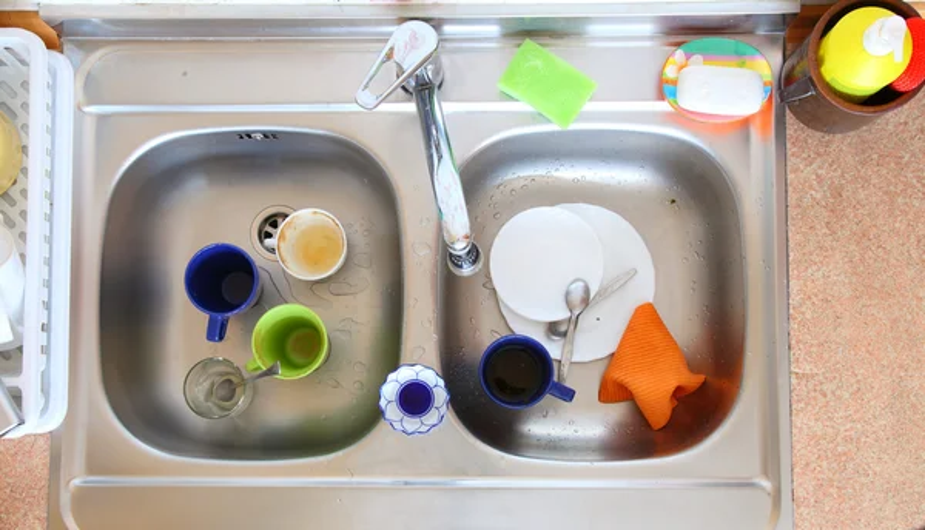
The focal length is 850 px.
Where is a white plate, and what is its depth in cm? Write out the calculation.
Location: (611, 308)
Edges: (557, 358), (634, 228)
Size in the image = sqrt((634 - 557)^2 + (358 - 228)^2) = 151 px
Actual size ≈ 17.6 cm
Depth = focal length * actual size / size in the image = 850 * 17.6 / 151 = 99.1 cm
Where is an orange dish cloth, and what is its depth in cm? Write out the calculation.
Location: (648, 368)
Edges: (640, 305), (655, 429)
Size in the image = sqrt((655 - 640)^2 + (429 - 305)^2) = 125 px
Actual size ≈ 13.7 cm
Depth = focal length * actual size / size in the image = 850 * 13.7 / 125 = 93.2 cm
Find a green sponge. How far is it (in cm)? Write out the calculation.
Location: (546, 83)
Edges: (511, 62), (583, 105)
Size in the image = sqrt((583 - 511)^2 + (105 - 62)^2) = 84 px
Actual size ≈ 9.1 cm
Depth = focal length * actual size / size in the image = 850 * 9.1 / 84 = 92.1 cm
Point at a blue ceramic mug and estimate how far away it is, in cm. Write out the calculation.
Location: (222, 285)
Edges: (218, 341), (225, 244)
Size in the image = sqrt((225 - 218)^2 + (341 - 244)^2) = 97 px
Actual size ≈ 10.6 cm
Depth = focal length * actual size / size in the image = 850 * 10.6 / 97 = 92.9 cm
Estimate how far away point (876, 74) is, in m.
0.792
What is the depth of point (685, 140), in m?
0.928
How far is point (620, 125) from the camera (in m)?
0.927
